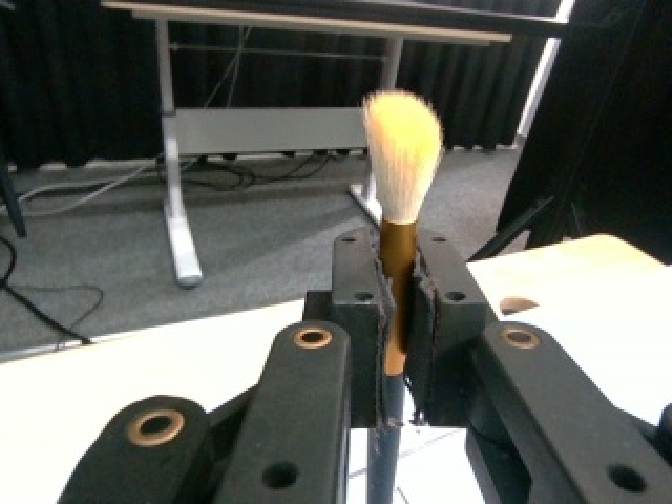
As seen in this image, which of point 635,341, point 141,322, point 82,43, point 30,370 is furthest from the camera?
point 82,43

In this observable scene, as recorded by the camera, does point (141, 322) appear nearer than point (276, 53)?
Yes

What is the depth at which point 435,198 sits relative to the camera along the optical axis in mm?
2026

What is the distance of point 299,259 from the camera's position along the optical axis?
152.4 centimetres

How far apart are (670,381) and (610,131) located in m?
1.193

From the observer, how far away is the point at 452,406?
0.084 metres

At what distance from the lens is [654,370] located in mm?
356

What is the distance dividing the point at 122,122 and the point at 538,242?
1645 mm

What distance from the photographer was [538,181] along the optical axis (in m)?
1.435

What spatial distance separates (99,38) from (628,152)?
5.831 feet

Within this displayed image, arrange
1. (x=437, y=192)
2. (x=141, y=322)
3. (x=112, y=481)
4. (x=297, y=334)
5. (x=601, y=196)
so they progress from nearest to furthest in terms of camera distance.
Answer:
1. (x=112, y=481)
2. (x=297, y=334)
3. (x=141, y=322)
4. (x=601, y=196)
5. (x=437, y=192)

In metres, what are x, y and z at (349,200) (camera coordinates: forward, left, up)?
(1.914, -0.058, 0.216)

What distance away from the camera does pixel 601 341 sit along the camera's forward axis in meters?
0.379

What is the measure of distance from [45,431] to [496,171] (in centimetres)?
242.2

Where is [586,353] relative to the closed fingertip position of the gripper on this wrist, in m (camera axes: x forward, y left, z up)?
(0.251, -0.192, -0.075)

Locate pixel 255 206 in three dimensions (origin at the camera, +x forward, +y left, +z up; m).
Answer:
(1.782, 0.313, 0.176)

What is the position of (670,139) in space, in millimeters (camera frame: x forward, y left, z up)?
(1147, -865, 290)

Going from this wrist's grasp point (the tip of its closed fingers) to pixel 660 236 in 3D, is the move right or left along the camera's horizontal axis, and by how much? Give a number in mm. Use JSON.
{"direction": "right", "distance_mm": 860}

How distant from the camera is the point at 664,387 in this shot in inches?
13.41

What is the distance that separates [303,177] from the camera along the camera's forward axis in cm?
205.5

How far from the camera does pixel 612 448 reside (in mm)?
51

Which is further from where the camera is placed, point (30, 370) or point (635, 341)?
point (635, 341)

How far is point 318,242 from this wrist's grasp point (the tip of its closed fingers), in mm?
1514

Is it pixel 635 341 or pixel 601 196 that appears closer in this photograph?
pixel 635 341

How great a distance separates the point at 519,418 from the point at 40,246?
65.83 inches

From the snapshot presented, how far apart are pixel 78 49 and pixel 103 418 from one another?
175.3cm

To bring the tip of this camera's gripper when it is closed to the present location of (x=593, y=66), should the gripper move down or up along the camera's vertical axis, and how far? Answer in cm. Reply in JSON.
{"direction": "up", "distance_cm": 51.9}
